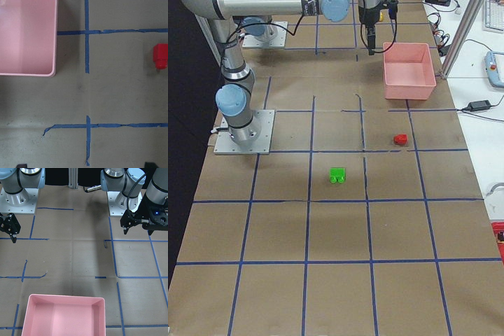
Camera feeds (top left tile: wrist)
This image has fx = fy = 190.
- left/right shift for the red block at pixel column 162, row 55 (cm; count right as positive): +20.4
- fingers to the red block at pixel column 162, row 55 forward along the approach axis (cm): 30.7
